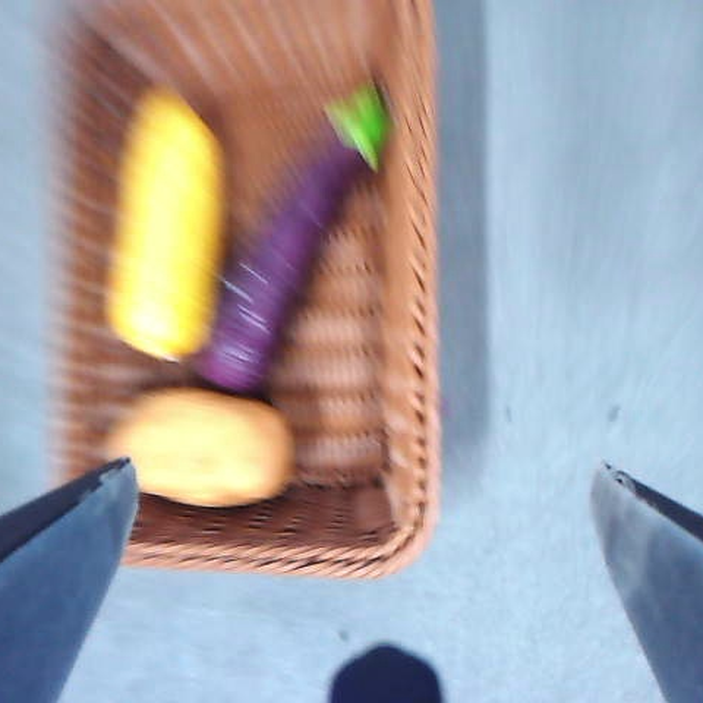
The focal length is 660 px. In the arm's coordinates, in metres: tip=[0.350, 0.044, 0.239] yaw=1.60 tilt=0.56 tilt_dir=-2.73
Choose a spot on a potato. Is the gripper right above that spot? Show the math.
Potato: at (205, 447)
Going straight down, the gripper lands at: (469, 459)
Error right in the picture ≈ -0.116 m
Error up in the picture ≈ 0.004 m
Picture right, in the arm's axes = (cos(yaw), sin(yaw)) = (cos(1.60), sin(1.60)) = (-0.029, 1.000)
Picture up, in the arm's axes = (-sin(yaw), cos(yaw)) = (-1.000, -0.029)
Move = error right × picture right + error up × picture up = -0.116 × (-0.029, 1.000) + 0.004 × (-1.000, -0.029) = (-0.001, -0.116) m
Goal = tip + move = (0.350, 0.044) + (-0.001, -0.116) = (0.349, -0.072) m
Distance to move = √((-0.001)² + (-0.116)²) = 0.116 m
Lined up (within 0.02 m)? 0.116 ≥ 0.02, so no
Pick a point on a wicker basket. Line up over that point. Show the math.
Wicker basket: at (257, 65)
Going straight down, the gripper lands at: (469, 459)
Error right in the picture ≈ -0.114 m
Error up in the picture ≈ 0.215 m
Picture right, in the arm's axes = (cos(yaw), sin(yaw)) = (cos(1.60), sin(1.60)) = (-0.029, 1.000)
Picture up, in the arm's axes = (-sin(yaw), cos(yaw)) = (-1.000, -0.029)
Move = error right × picture right + error up × picture up = -0.114 × (-0.029, 1.000) + 0.215 × (-1.000, -0.029) = (-0.212, -0.120) m
Goal = tip + move = (0.350, 0.044) + (-0.212, -0.120) = (0.138, -0.076) m
Distance to move = √((-0.212)² + (-0.120)²) = 0.244 m
Lined up already (within 0.02 m)? 0.244 ≥ 0.02, so no
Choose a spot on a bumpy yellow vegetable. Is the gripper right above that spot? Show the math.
Bumpy yellow vegetable: at (169, 237)
Going straight down, the gripper lands at: (469, 459)
Error right in the picture ≈ -0.146 m
Error up in the picture ≈ 0.109 m
Picture right, in the arm's axes = (cos(yaw), sin(yaw)) = (cos(1.60), sin(1.60)) = (-0.029, 1.000)
Picture up, in the arm's axes = (-sin(yaw), cos(yaw)) = (-1.000, -0.029)
Move = error right × picture right + error up × picture up = -0.146 × (-0.029, 1.000) + 0.109 × (-1.000, -0.029) = (-0.105, -0.149) m
Goal = tip + move = (0.350, 0.044) + (-0.105, -0.149) = (0.245, -0.105) m
Distance to move = √((-0.105)² + (-0.149)²) = 0.182 m
Lined up (within 0.02 m)? 0.182 ≥ 0.02, so no
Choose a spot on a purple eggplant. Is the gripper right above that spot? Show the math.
Purple eggplant: at (264, 284)
Going straight down, the gripper lands at: (469, 459)
Error right in the picture ≈ -0.095 m
Error up in the picture ≈ 0.084 m
Picture right, in the arm's axes = (cos(yaw), sin(yaw)) = (cos(1.60), sin(1.60)) = (-0.029, 1.000)
Picture up, in the arm's axes = (-sin(yaw), cos(yaw)) = (-1.000, -0.029)
Move = error right × picture right + error up × picture up = -0.095 × (-0.029, 1.000) + 0.084 × (-1.000, -0.029) = (-0.081, -0.097) m
Goal = tip + move = (0.350, 0.044) + (-0.081, -0.097) = (0.269, -0.053) m
Distance to move = √((-0.081)² + (-0.097)²) = 0.126 m
Lined up (within 0.02 m)? 0.126 ≥ 0.02, so no
